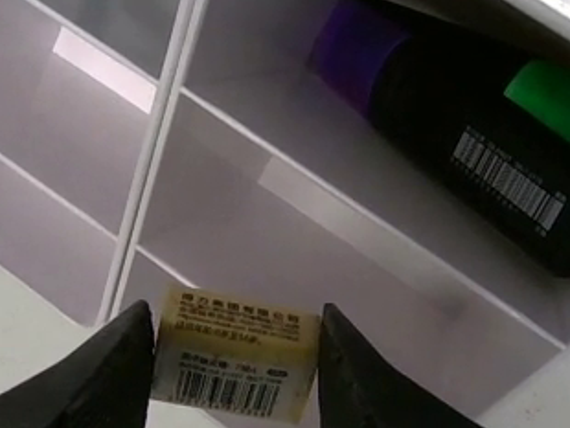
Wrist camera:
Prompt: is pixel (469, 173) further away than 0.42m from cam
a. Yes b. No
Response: b

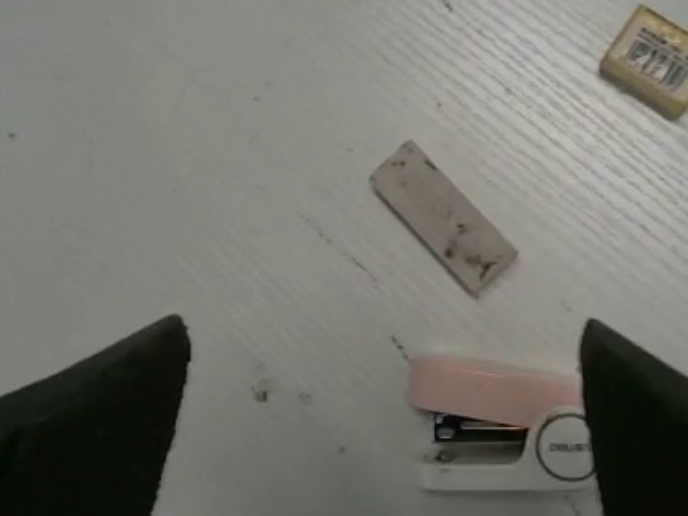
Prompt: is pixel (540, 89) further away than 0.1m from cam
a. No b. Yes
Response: b

